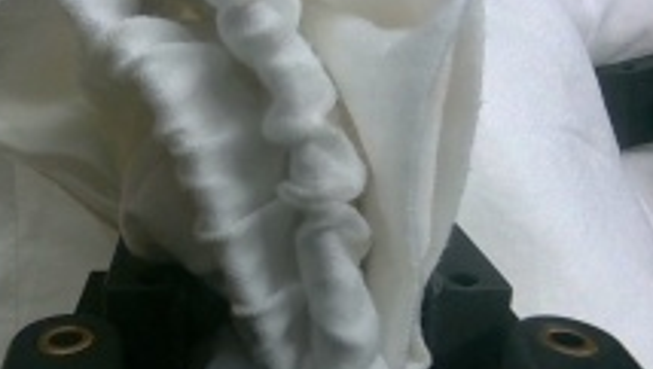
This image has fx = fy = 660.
the spot at (218, 41) depth (from camera): 77 mm
distance from camera to the spot at (550, 205): 148 mm
the spot at (178, 321) to the spot at (410, 83) straight line: 40 mm
the spot at (468, 44) distance from viewpoint: 74 mm
the spot at (178, 321) distance to camera: 81 mm
distance camera to the spot at (172, 346): 80 mm
the spot at (410, 83) distance from viewpoint: 71 mm
